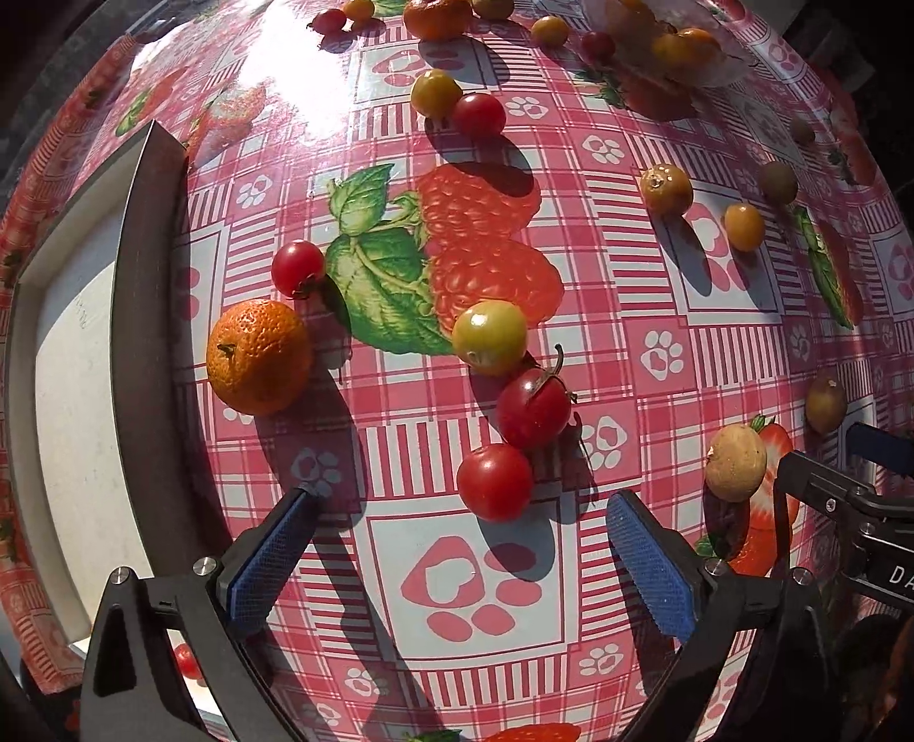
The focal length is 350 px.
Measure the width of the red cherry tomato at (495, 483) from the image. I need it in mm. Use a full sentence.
To grasp the red cherry tomato at (495, 483), the gripper must open about 22 mm.
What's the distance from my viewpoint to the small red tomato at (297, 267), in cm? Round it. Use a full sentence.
The camera is separated from the small red tomato at (297, 267) by 10 cm.
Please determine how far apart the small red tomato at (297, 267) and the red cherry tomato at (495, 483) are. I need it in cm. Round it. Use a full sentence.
The distance separating the small red tomato at (297, 267) and the red cherry tomato at (495, 483) is roughly 9 cm.
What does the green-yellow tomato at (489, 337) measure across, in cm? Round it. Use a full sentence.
Side to side, the width of the green-yellow tomato at (489, 337) is about 2 cm.
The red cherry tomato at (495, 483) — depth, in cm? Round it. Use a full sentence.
The red cherry tomato at (495, 483) lies at roughly 9 cm from the camera.
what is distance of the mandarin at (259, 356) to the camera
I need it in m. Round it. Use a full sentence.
Along the camera's viewing axis, the mandarin at (259, 356) is 0.08 m out.
